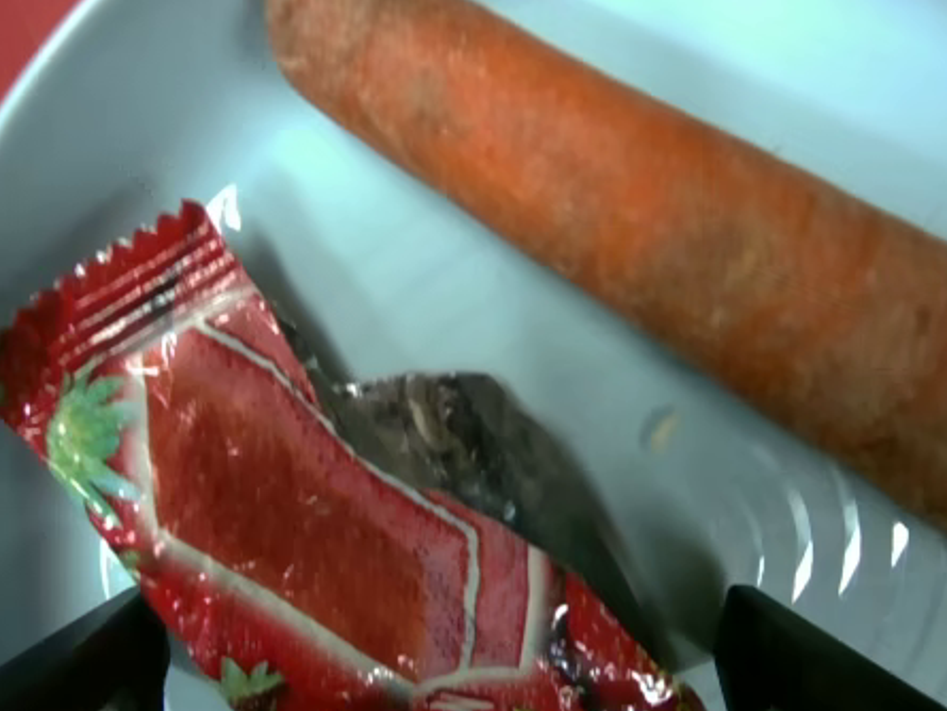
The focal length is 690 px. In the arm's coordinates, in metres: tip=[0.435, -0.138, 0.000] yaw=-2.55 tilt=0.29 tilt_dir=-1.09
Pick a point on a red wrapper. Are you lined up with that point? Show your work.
Red wrapper: at (322, 524)
Spot straight below the gripper: (440, 623)
Error right in the picture: about -0.013 m
Error up in the picture: about 0.020 m
Picture right, in the arm's axes = (cos(yaw), sin(yaw)) = (cos(-2.55), sin(-2.55)) = (-0.830, -0.558)
Picture up, in the arm's axes = (-sin(yaw), cos(yaw)) = (0.558, -0.830)
Move = error right * picture right + error up * picture up = -0.013 * (-0.830, -0.558) + 0.020 * (0.558, -0.830) = (0.022, -0.009) m
Target = tip + move = (0.435, -0.138) + (0.022, -0.009) = (0.457, -0.147) m
Distance to move = sqrt(0.022^2 + (-0.009)^2) = 0.024 m
Lined up (within 0.02 m)? 0.024 >= 0.02, so no
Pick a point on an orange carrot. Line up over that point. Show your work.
Orange carrot: at (726, 271)
Spot straight below the gripper: (440, 623)
Error right in the picture: about 0.027 m
Error up in the picture: about 0.048 m
Picture right, in the arm's axes = (cos(yaw), sin(yaw)) = (cos(-2.55), sin(-2.55)) = (-0.830, -0.558)
Picture up, in the arm's axes = (-sin(yaw), cos(yaw)) = (0.558, -0.830)
Move = error right * picture right + error up * picture up = 0.027 * (-0.830, -0.558) + 0.048 * (0.558, -0.830) = (0.004, -0.055) m
Target = tip + move = (0.435, -0.138) + (0.004, -0.055) = (0.439, -0.193) m
Distance to move = sqrt(0.004^2 + (-0.055)^2) = 0.055 m
Already lined up (within 0.02 m)? 0.055 >= 0.02, so no
